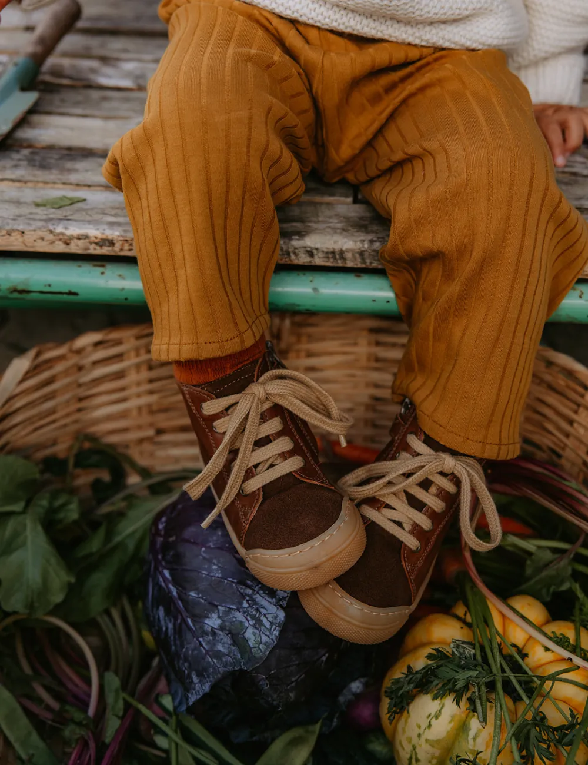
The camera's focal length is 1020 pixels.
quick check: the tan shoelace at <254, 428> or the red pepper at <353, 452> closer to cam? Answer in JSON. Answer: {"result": "tan shoelace"}
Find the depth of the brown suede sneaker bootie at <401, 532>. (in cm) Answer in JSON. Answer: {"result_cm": 61.1}
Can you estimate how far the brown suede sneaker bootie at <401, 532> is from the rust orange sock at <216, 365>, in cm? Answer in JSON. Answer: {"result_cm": 15.0}
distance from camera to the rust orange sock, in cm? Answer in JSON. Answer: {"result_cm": 59.6}
